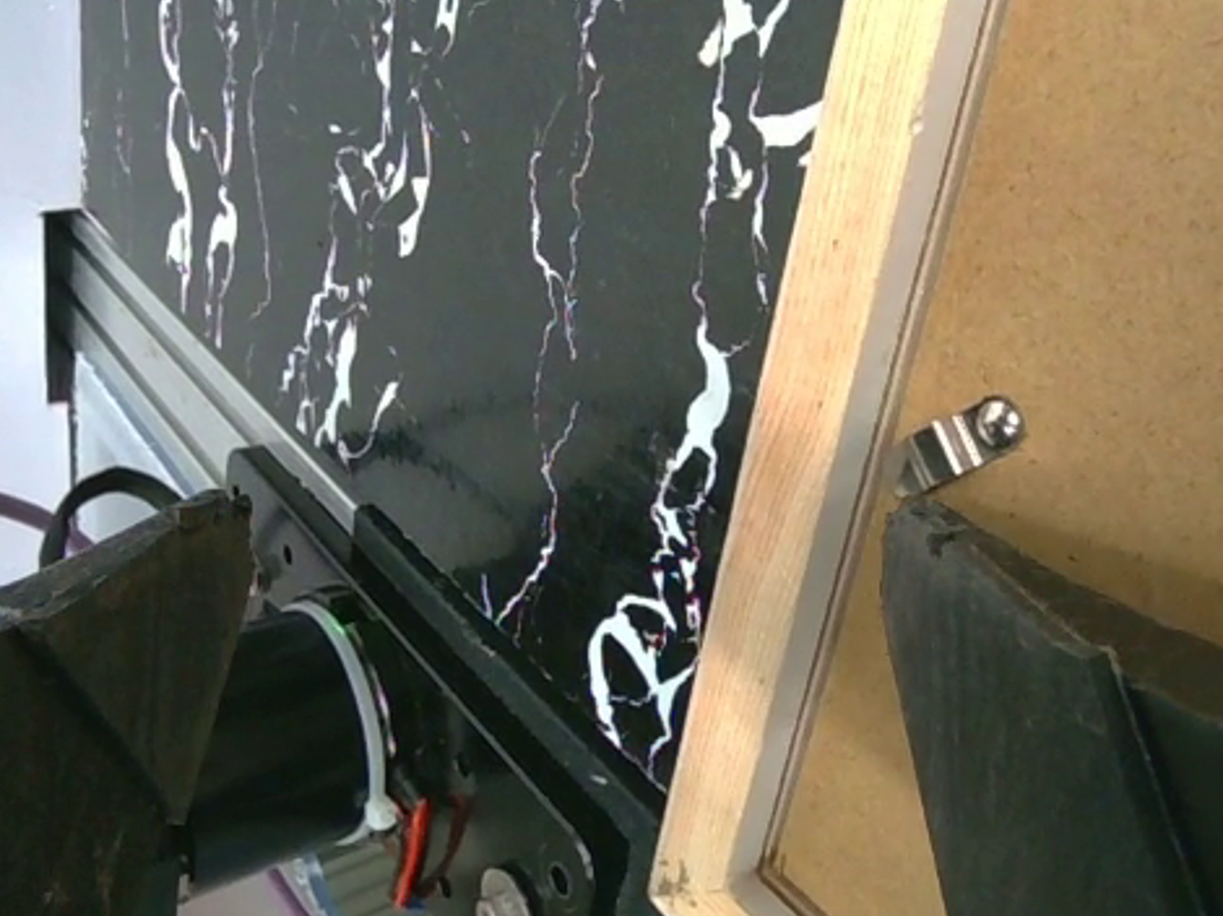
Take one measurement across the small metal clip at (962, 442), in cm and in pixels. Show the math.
Actual span ≈ 1.8 cm
Edge pixels: (899, 471), (1022, 415)
Span in the image = √((1022 - 899)² + (471 - 415)²) = 135 px
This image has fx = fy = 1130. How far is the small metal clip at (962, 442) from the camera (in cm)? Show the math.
Depth = focal length · actual span / span in the image = 1130 · 1.8 / 135 = 15.1 cm
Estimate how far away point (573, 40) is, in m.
0.21
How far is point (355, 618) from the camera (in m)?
0.30
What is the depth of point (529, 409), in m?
0.24
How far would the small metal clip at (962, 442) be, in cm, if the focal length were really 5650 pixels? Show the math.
Depth = focal length · actual span / span in the image = 5650 · 1.8 / 135 = 75.3 cm
